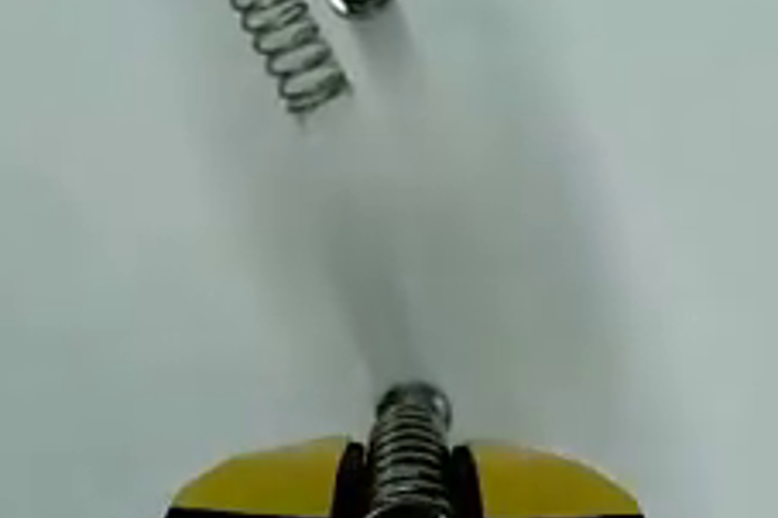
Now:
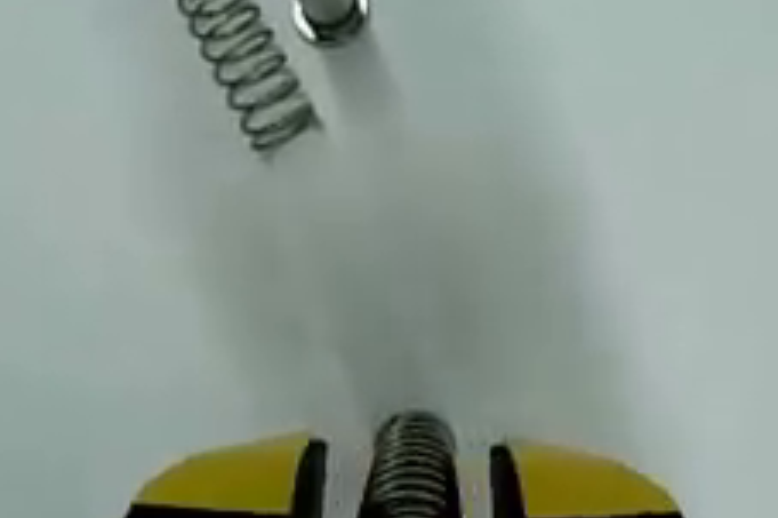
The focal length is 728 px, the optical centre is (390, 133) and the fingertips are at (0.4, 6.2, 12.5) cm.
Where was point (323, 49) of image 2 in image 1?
[354, 21]
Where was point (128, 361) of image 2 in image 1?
[168, 324]
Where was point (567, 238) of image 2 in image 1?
[578, 213]
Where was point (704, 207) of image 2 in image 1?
[707, 190]
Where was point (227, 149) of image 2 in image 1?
[265, 113]
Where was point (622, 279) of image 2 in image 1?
[629, 258]
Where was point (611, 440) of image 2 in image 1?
[615, 423]
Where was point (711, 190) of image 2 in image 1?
[713, 173]
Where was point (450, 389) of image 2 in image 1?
[465, 361]
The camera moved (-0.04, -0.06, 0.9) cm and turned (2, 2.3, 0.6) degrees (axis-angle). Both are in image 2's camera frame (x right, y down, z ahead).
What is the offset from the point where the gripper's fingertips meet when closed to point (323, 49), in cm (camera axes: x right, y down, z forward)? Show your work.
In image 1: (354, 21)
Lens distortion: small
With the camera's turn undone = (354, 21) rotated by (-2, -2.3, -0.6) degrees = (324, 47)
Parallax in y = 47 - 49 = -2 px, too small to triangulate
Depth ≈ 15.6 cm
Right of the camera = (x - centre x) × depth / focal length = (323 - 390) × 15.6 / 728 = -1.4 cm
Down from the camera = (y - centre y) × depth / focal length = (49 - 133) × 15.6 / 728 = -1.8 cm
From the fingertips = (right, down, depth) - fingertips = (-1.4, -1.8, 15.6) - (0.4, 6.2, 12.5) = (-1.8, -8.0, 3.1) cm
If I closed now, would that point be between the fingertips? no
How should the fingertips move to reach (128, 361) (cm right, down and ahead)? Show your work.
In image 1: (168, 324)
Lens distortion: too large to triangulate
Depth ≈ 14.6 cm
Right of the camera ≈ -5.7 cm
Down from the camera ≈ 5.0 cm
From the fingertips = (right, down, depth) - fingertips = (-5.7, 5.0, 14.6) - (0.4, 6.2, 12.5) = (-6.1, -1.2, 2.1) cm
If I closed now, would that point be between the fingertips? no
